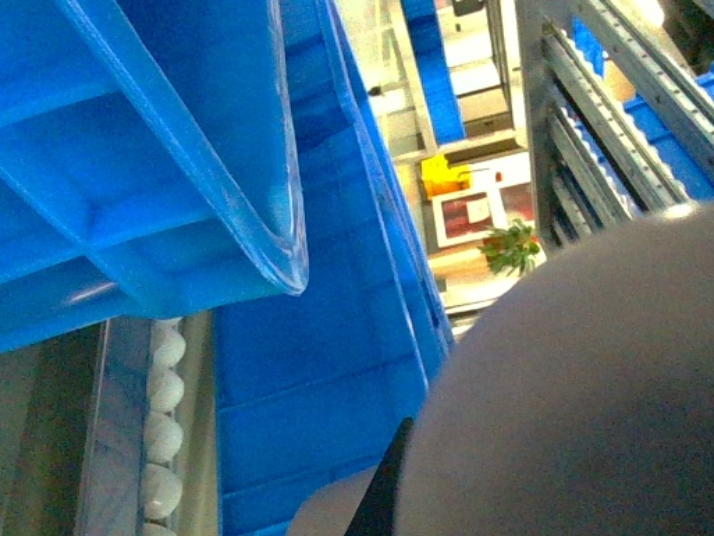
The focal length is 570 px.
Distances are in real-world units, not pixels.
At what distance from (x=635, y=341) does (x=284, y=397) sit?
35.1 centimetres

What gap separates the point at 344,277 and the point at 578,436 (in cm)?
38.9

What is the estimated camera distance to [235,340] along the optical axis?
1.419 feet

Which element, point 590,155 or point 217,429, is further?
point 590,155

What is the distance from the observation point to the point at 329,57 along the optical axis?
2.041ft

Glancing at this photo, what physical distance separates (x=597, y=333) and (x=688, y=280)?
1.2 cm

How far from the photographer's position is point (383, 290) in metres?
0.424

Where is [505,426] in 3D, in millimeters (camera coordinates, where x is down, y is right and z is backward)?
(18, 17, -63)

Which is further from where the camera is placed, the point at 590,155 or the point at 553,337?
the point at 590,155

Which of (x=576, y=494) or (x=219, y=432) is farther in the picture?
(x=219, y=432)

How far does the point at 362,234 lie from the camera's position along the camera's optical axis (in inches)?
18.50

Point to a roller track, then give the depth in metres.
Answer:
[159, 485], 0.332 metres

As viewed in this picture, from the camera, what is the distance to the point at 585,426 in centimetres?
5.7

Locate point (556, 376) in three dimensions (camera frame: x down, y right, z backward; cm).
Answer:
(1.2, 2.3, -6.2)

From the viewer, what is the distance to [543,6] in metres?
0.877

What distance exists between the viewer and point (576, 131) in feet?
3.093

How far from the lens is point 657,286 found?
0.205 feet
